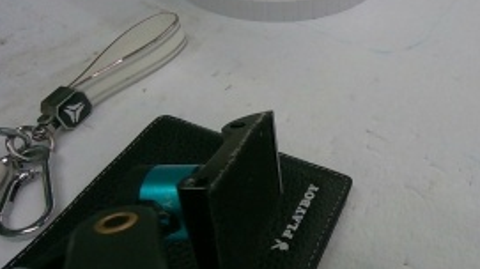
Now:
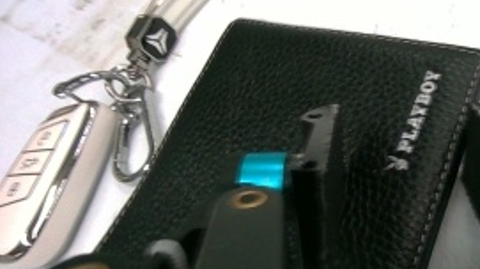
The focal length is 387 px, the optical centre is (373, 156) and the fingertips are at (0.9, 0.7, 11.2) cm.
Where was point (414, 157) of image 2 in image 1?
[293, 242]
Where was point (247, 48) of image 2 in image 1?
[171, 140]
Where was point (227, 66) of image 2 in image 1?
[150, 151]
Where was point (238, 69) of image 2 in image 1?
[160, 155]
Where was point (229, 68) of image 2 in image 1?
[152, 152]
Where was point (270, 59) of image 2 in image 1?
[190, 153]
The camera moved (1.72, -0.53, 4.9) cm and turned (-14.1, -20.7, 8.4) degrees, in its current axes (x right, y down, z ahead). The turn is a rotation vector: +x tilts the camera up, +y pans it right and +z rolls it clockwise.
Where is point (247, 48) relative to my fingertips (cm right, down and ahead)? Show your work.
In image 1: (171, 140)
Lens distortion: small
With the camera's turn undone = (171, 140) rotated by (14.1, 20.7, -8.4) degrees = (316, 66)
Parallax in x = 316 - 247 = 69 px
Pixels from centre = 316 - 373 = -57 px
Depth = (focal length × move right - pixels from centre × move ahead) / parallax = (387 × 1.72 - (-57) × 4.9) / 69 = (665.64 - (-279.3)) / 69 = 944.94 / 69 = 13.7 cm
Right of the camera = (x - centre x) × depth / focal length = (247 - 373) × 13.7 / 387 = -4.5 cm
Down from the camera = (y - centre y) × depth / focal length = (48 - 156) × 13.7 / 387 = -3.8 cm
Offset = (right, down, depth) - fingertips = (-4.5, -3.8, 13.7) - (0.9, 0.7, 11.2) = (-5.4, -4.5, 2.5) cm
Between the fingers? no
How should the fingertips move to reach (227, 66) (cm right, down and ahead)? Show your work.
In image 1: (150, 151)
Lens distortion: small
With the camera's turn undone = (150, 151) rotated by (14.1, 20.7, -8.4) degrees = (302, 80)
Parallax in x = 302 - 227 = 75 px
Pixels from centre = 302 - 373 = -71 px
Depth = (focal length × move right - pixels from centre × move ahead) / parallax = (387 × 1.72 - (-71) × 4.9) / 75 = (665.64 - (-347.9)) / 75 = 1013.54 / 75 = 13.5 cm
Right of the camera = (x - centre x) × depth / focal length = (227 - 373) × 13.5 / 387 = -5.1 cm
Down from the camera = (y - centre y) × depth / focal length = (66 - 156) × 13.5 / 387 = -3.1 cm
Offset = (right, down, depth) - fingertips = (-5.1, -3.1, 13.5) - (0.9, 0.7, 11.2) = (-6.0, -3.8, 2.3) cm
Between the fingers? no
